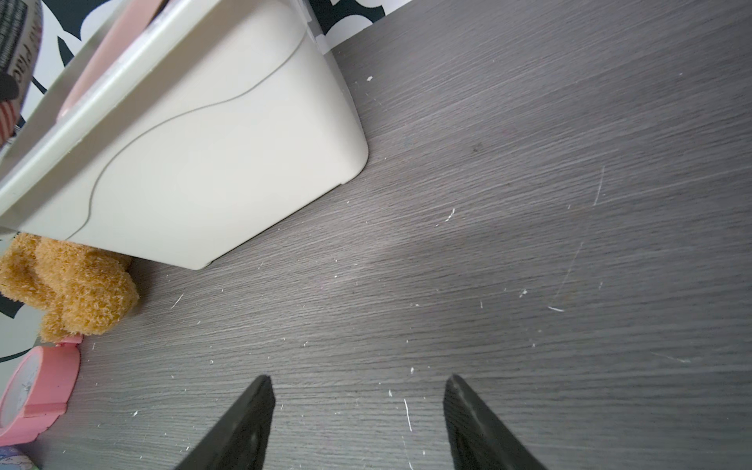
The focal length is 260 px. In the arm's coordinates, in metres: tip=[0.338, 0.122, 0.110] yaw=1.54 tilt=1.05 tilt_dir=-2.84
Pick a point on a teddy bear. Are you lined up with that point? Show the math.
Teddy bear: at (71, 279)
Where the gripper would land, going straight down: (439, 389)
Offset right in the picture ≈ -0.428 m
Offset up in the picture ≈ 0.109 m
Picture right, in the arm's axes = (cos(yaw), sin(yaw)) = (cos(1.54), sin(1.54)) = (0.031, 1.000)
Picture up, in the arm's axes = (-sin(yaw), cos(yaw)) = (-1.000, 0.031)
Move = offset right × picture right + offset up × picture up = -0.428 × (0.031, 1.000) + 0.109 × (-1.000, 0.031) = (-0.122, -0.425) m
Target = tip + move = (0.338, 0.122) + (-0.122, -0.425) = (0.216, -0.303) m
Distance to move = √((-0.122)² + (-0.425)²) = 0.442 m
Lined up (within 0.02 m)? 0.442 ≥ 0.02, so no
